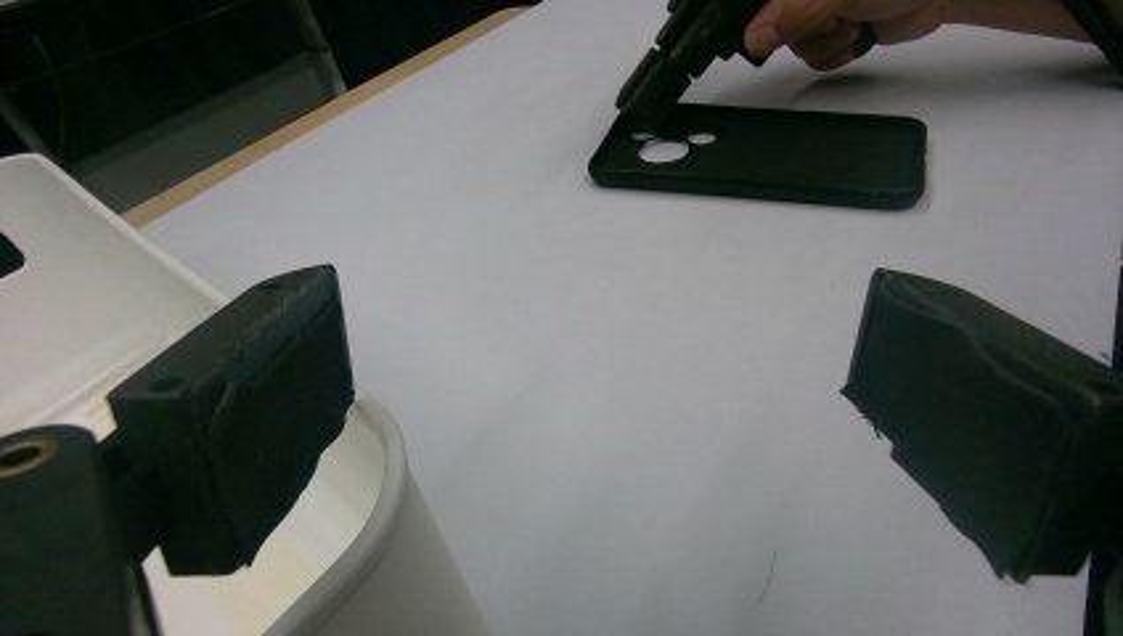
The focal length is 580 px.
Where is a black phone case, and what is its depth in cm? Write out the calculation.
Position in the image: (782, 155)
Edges: (604, 141), (924, 165)
Span in the image = √((924 - 604)² + (165 - 141)²) = 321 px
Physical span ≈ 17.1 cm
Depth = focal length · physical span / span in the image = 580 · 17.1 / 321 = 30.9 cm
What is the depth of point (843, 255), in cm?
25.0
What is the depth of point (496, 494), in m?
0.191
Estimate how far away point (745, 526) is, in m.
0.169
